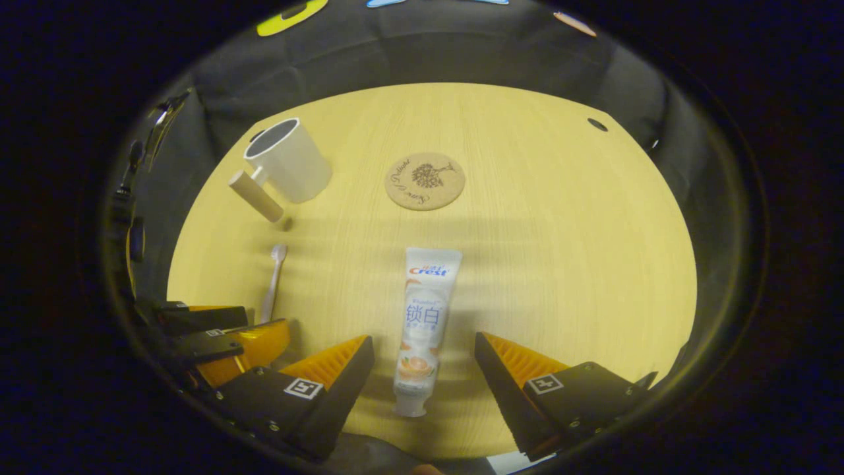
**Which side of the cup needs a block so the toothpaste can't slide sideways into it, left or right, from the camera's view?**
right

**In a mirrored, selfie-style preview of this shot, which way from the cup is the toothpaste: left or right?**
left

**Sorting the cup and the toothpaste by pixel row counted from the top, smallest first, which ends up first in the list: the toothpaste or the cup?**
the cup

